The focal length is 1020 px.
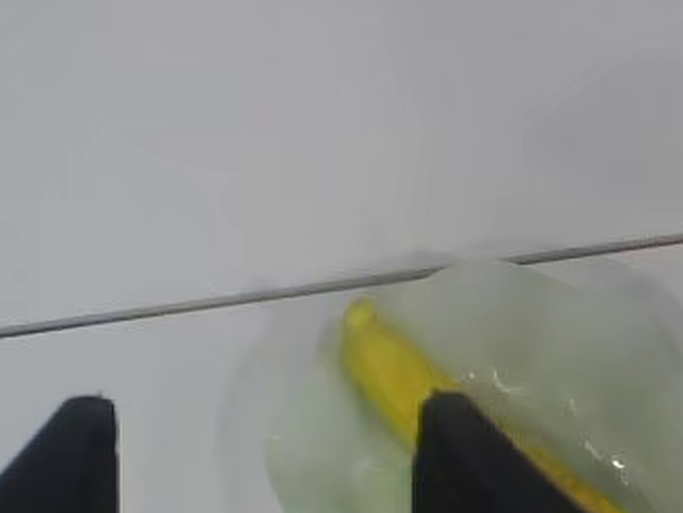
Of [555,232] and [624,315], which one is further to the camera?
[555,232]

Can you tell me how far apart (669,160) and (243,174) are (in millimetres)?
248

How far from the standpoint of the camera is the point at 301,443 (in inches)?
19.34

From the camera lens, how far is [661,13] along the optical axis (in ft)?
2.153

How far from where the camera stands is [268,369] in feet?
1.813

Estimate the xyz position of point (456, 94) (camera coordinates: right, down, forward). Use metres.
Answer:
(0.070, -0.100, 0.631)

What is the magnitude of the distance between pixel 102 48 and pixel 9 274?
6.50 inches

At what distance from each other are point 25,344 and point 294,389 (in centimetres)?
16.5

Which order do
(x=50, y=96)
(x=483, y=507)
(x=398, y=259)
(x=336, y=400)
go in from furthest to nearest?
(x=50, y=96) > (x=398, y=259) > (x=336, y=400) > (x=483, y=507)

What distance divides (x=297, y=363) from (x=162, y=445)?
0.084m

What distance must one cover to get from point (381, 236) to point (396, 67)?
0.119 m

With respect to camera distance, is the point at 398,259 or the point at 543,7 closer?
the point at 398,259

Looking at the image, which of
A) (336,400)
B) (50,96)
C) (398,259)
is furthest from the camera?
(50,96)

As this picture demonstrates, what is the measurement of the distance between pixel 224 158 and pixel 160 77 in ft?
0.245

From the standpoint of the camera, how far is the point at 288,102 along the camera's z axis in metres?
0.628

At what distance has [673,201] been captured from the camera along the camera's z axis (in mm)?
600

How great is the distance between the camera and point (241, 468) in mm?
530

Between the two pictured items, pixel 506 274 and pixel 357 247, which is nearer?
pixel 506 274

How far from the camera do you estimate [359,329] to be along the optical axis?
1.536 ft

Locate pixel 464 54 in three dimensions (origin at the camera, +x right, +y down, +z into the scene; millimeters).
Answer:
(77, -127, 644)

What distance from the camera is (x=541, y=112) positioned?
2.052 ft

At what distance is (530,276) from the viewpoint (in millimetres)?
520

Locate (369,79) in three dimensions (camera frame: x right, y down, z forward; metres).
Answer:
(0.017, -0.111, 0.635)
